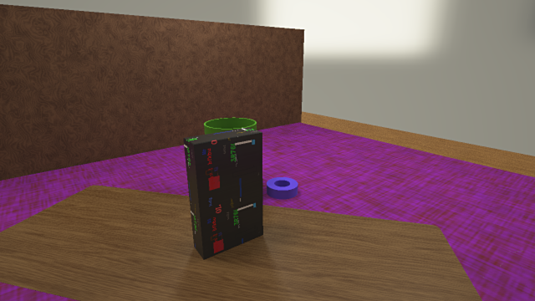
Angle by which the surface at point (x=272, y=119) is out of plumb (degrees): 0
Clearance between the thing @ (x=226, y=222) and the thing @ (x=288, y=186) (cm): 10.0
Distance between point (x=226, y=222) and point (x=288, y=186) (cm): 19.4
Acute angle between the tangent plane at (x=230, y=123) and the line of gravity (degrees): 0
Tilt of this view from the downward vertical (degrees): 72
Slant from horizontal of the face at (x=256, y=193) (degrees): 90
